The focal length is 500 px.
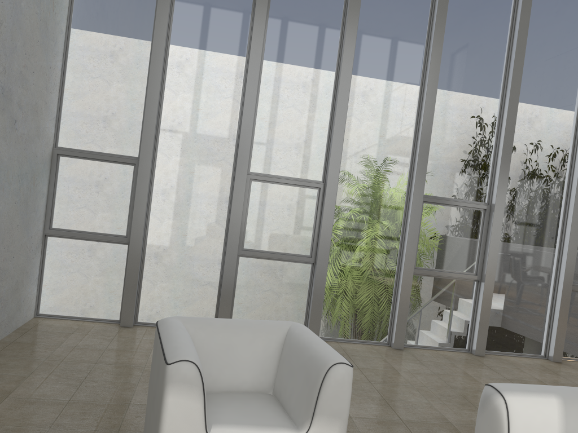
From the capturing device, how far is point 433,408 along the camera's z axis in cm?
367

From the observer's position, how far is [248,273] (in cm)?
504

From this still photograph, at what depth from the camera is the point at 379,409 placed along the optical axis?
3.53 m

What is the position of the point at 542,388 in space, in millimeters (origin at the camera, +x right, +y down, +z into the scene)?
(1082, 735, 2140)

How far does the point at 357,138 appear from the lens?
5.15 meters

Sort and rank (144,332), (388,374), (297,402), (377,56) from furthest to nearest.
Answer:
(377,56) → (144,332) → (388,374) → (297,402)

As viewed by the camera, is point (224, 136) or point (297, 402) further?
point (224, 136)

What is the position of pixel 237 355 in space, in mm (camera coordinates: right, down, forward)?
(-263, 709, 2552)

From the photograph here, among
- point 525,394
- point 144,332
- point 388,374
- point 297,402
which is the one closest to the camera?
point 525,394

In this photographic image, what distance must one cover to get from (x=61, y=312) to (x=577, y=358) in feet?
18.1

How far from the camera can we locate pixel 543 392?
210 cm

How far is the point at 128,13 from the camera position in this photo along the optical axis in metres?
4.77

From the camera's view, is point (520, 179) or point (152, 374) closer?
point (152, 374)

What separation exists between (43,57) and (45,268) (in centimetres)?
193

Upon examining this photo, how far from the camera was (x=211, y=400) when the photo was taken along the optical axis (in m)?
2.38

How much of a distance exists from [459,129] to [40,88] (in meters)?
4.05

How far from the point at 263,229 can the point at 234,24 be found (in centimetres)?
204

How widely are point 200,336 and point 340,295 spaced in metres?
2.86

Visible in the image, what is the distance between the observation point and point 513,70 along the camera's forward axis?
525cm

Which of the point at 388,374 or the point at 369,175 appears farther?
the point at 369,175

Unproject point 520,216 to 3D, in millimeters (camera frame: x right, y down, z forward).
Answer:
(2524, 3, 5452)

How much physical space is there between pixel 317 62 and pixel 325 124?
0.62m

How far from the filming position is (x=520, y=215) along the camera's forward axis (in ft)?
17.9
